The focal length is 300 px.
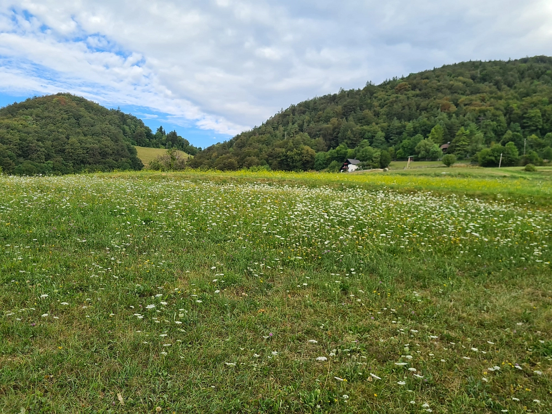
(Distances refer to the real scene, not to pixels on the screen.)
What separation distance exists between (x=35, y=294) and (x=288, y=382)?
4145 mm

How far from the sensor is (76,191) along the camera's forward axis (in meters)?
12.2

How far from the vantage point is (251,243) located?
7363mm

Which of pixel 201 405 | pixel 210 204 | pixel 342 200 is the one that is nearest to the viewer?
pixel 201 405

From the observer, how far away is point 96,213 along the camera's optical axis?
8.88 m

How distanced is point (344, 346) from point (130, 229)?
6308 millimetres

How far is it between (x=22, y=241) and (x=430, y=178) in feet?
93.3

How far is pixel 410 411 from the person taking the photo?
2936 millimetres

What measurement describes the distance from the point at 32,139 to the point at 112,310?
67.0 meters

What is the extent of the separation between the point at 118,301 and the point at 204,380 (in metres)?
2.20

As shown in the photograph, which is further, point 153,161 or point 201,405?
point 153,161

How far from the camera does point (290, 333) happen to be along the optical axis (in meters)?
4.14

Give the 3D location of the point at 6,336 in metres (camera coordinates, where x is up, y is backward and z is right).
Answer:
(-1.60, -3.65, -3.32)

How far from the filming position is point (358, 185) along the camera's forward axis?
20.6 m

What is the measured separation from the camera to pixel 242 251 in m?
6.77

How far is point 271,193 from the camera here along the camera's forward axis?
14414 mm

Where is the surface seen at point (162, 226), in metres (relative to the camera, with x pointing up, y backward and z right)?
(-0.54, -8.20, -3.16)

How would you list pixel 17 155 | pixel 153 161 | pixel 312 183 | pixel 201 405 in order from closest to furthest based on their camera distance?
pixel 201 405 → pixel 312 183 → pixel 17 155 → pixel 153 161

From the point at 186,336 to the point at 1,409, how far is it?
1.79m

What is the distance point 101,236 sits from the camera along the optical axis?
714 centimetres

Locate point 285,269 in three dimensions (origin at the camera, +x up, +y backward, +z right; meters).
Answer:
(-1.30, -6.18, 0.19)

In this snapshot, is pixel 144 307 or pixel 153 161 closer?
pixel 144 307

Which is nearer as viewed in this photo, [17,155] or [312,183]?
[312,183]
